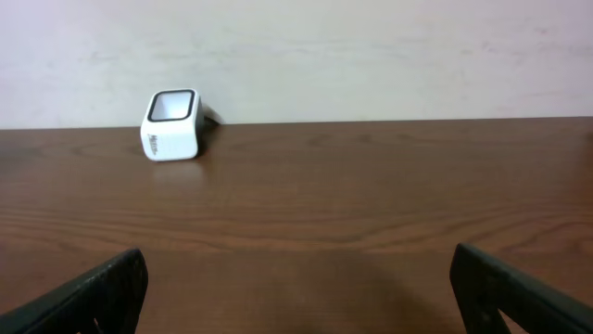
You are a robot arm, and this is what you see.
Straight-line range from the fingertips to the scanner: 0.421m.
